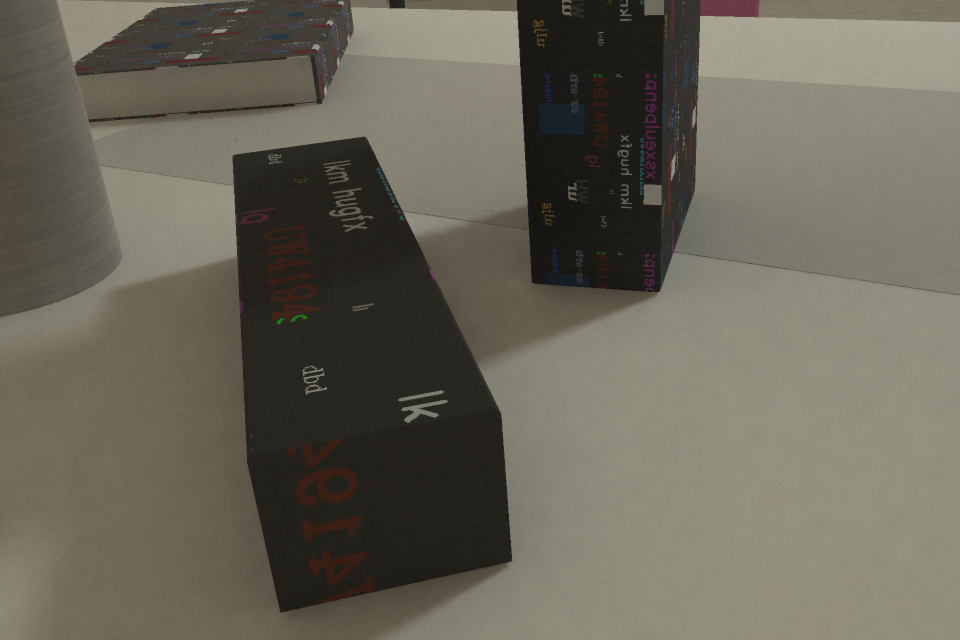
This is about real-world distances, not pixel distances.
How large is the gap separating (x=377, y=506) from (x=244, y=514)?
0.158 feet

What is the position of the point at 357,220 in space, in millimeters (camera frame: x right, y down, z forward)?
(-33, -27, 268)

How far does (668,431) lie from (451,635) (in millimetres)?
79

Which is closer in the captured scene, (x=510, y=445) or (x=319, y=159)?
(x=510, y=445)

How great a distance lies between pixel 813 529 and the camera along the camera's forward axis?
198mm

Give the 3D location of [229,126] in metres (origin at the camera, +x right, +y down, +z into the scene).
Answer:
(-0.126, -0.098, 0.497)

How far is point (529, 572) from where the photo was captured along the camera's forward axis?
0.193 m

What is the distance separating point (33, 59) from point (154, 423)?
12.7 centimetres

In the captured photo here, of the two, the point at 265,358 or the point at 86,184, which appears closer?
the point at 265,358

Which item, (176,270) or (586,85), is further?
(176,270)

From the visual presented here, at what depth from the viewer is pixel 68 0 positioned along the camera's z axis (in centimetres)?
93.5

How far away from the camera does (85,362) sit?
11.18 inches

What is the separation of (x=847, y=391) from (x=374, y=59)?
438mm

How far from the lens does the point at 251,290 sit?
9.16 inches

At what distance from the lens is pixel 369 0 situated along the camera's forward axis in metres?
3.748

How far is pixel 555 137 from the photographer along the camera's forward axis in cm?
28.3

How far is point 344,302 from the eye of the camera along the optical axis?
0.223 meters
